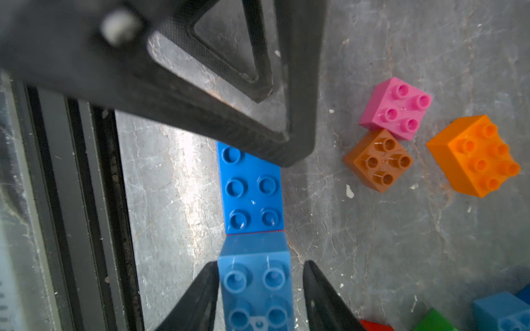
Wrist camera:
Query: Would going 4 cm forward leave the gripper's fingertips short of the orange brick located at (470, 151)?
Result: yes
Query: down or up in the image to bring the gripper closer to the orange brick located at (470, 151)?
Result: up
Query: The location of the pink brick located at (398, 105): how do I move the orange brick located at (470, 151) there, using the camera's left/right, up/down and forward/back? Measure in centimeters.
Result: left by 5.1; up by 3.0; back by 0.1
